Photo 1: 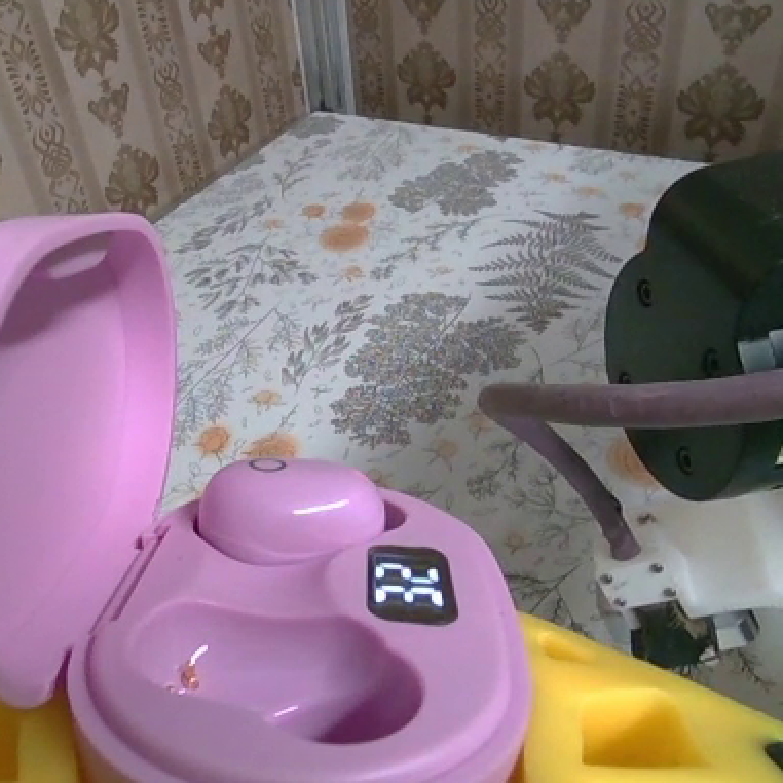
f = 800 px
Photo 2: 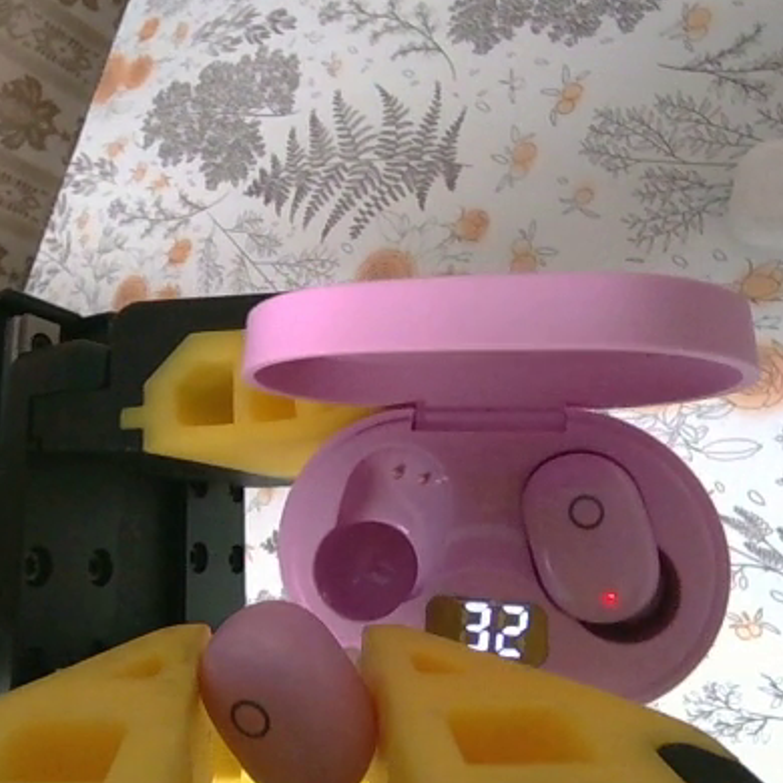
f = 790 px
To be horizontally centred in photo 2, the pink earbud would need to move left.
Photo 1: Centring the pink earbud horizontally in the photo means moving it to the right.
